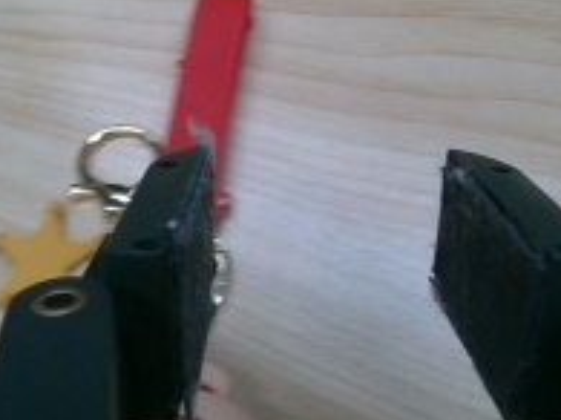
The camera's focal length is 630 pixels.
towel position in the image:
no towel in view
